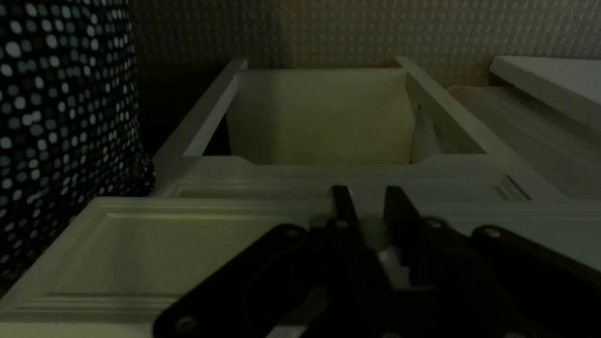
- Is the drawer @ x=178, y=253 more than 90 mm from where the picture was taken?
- Yep
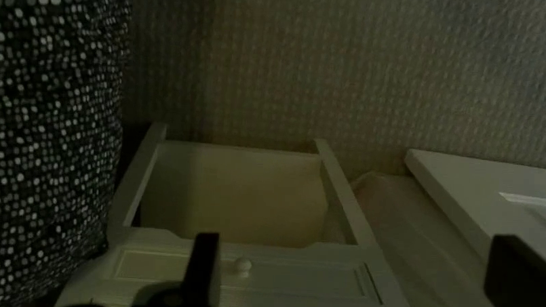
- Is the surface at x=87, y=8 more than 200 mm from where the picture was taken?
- Yep
